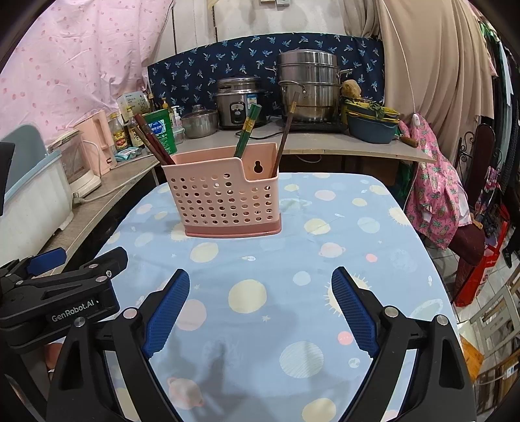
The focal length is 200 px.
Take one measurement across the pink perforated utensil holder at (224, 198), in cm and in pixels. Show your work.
Physical span ~ 16.0 cm
Opposite edges: (218, 147), (226, 237)
Span in pixels = sqrt((226 - 218)**2 + (237 - 147)**2) = 90 px
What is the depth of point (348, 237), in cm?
32.3
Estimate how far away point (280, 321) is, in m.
0.225
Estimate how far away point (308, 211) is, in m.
0.393
